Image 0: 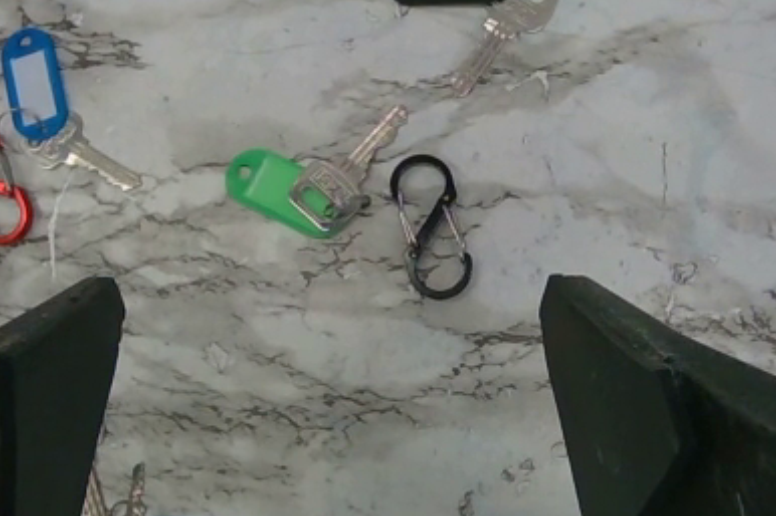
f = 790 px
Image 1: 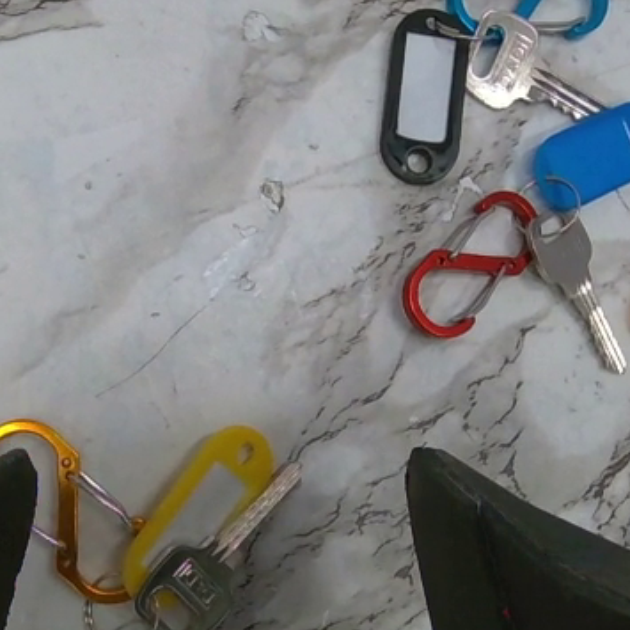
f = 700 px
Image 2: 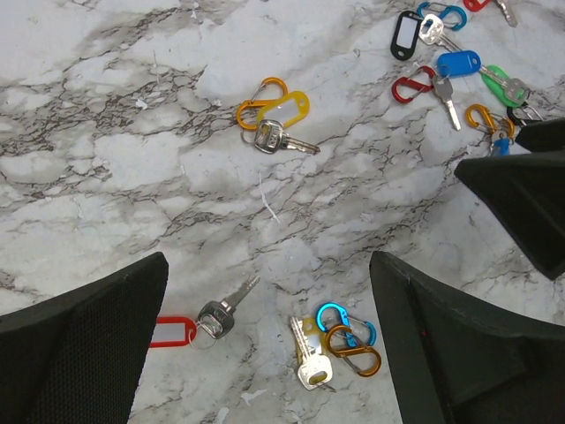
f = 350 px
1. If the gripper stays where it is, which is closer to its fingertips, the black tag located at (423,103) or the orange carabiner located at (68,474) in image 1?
orange carabiner
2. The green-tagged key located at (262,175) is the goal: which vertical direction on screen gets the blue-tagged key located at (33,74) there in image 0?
down
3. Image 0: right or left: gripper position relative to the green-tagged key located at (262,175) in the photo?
right
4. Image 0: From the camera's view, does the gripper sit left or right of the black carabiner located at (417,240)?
left
